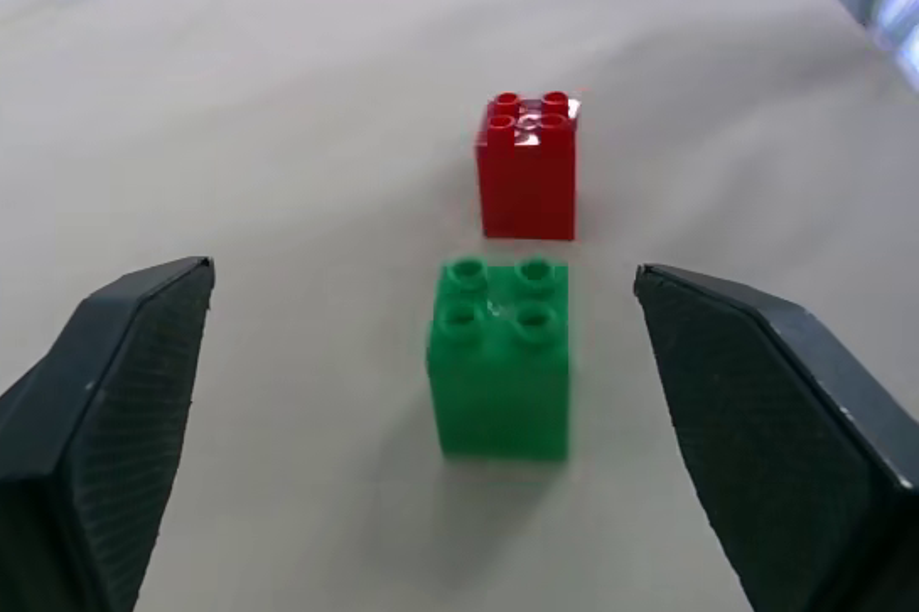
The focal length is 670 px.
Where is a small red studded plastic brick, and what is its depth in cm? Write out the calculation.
Pixel: (526, 164)
Edge pixels: (523, 239), (527, 101)
Size in pixels = √((527 - 523)² + (239 - 101)²) = 138 px
True size ≈ 5.0 cm
Distance from the camera = focal length × true size / size in pixels = 670 × 5.0 / 138 = 24.3 cm
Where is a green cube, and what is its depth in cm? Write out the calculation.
Pixel: (498, 339)
Edge pixels: (498, 267), (498, 457)
Size in pixels = 457 - 267 = 190 px
True size ≈ 4.8 cm
Distance from the camera = focal length × true size / size in pixels = 670 × 4.8 / 190 = 16.9 cm
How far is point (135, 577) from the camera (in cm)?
7.1
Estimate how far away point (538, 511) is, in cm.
15.8
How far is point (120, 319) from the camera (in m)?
0.073
